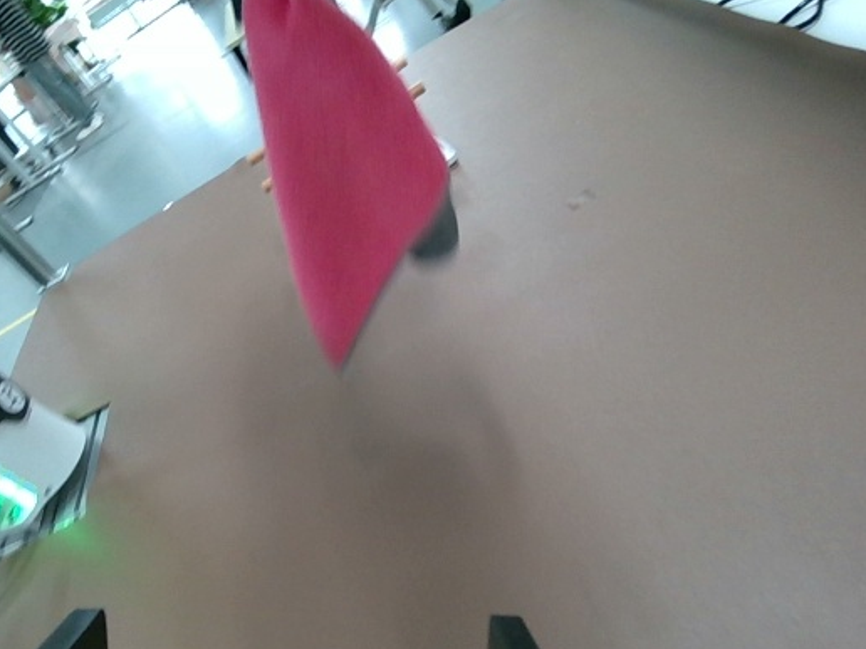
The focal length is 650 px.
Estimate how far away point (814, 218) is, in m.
0.50
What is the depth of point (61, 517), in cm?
75.3
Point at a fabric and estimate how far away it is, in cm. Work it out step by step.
Position in the image: (354, 161)
Endpoints: (274, 181), (435, 141)
Apparent size = sqrt((435 - 274)^2 + (181 - 141)^2) = 166 px
Actual size: about 10.4 cm
Distance = focal length * actual size / apparent size = 650 * 10.4 / 166 = 40.7 cm
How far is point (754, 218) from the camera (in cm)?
53.3
